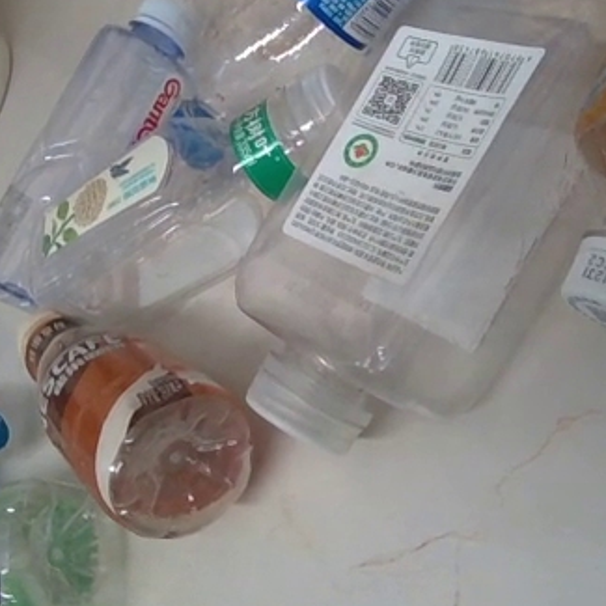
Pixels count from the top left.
Figure out the distance from the fingertips to the white label near [394, 211]. Answer: The distance separating the white label near [394, 211] from the fingertips is 149 millimetres.
